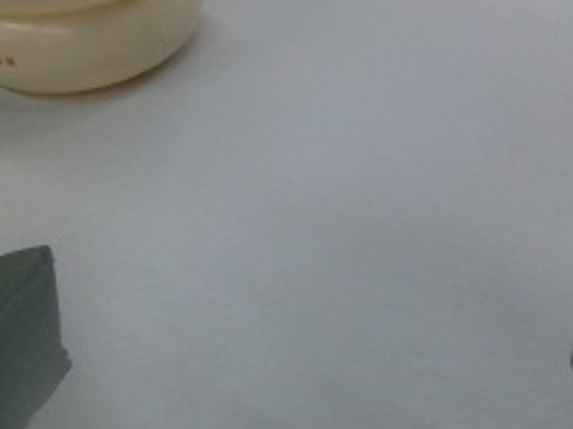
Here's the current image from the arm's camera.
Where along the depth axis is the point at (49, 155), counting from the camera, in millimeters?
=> 197 millimeters
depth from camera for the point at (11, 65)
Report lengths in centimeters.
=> 20 centimeters
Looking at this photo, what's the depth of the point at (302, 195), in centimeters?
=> 18 centimeters
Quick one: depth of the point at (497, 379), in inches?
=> 5 inches
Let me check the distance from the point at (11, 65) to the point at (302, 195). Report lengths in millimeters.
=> 114 millimeters
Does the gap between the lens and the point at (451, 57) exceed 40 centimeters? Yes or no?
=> no
